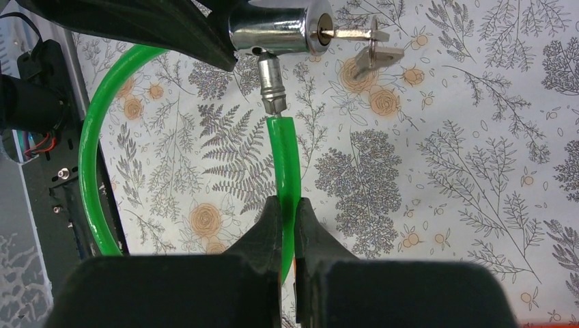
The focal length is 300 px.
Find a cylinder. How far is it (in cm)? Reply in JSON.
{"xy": [274, 25], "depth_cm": 11.2}
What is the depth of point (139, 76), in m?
0.38
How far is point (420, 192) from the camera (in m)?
0.29
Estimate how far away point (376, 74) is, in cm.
31.0
